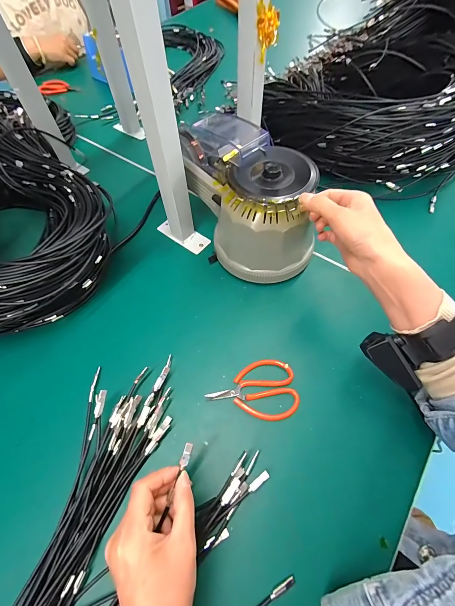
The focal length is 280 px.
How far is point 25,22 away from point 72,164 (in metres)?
0.60

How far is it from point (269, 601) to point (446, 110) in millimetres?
670

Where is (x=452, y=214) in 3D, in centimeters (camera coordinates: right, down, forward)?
(41.5, -16.3, 51.9)

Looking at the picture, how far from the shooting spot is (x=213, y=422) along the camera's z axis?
352 millimetres

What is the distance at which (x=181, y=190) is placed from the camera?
41.6 centimetres

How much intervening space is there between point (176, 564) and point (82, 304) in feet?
1.15

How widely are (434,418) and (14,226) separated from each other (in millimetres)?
731

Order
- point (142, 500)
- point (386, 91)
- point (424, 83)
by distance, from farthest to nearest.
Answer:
point (386, 91) > point (424, 83) > point (142, 500)

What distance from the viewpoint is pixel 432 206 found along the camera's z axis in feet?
1.74

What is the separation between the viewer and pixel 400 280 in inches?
11.10

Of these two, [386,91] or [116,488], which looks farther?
[386,91]

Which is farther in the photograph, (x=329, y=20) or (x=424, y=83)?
(x=329, y=20)

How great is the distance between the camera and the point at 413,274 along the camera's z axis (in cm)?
28.0

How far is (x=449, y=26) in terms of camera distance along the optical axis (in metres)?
0.75

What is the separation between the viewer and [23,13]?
0.79 m

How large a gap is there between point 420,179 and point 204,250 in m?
0.46

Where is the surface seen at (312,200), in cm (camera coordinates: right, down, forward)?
(9.5, -11.4, 31.3)

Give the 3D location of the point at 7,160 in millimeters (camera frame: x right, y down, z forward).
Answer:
(-356, -231, 456)

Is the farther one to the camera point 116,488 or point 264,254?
point 264,254

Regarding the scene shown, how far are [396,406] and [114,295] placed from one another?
0.43 meters

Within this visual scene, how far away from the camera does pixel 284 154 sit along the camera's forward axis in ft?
1.27

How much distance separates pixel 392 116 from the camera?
0.46 m

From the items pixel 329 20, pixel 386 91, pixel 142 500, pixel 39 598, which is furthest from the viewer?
pixel 329 20
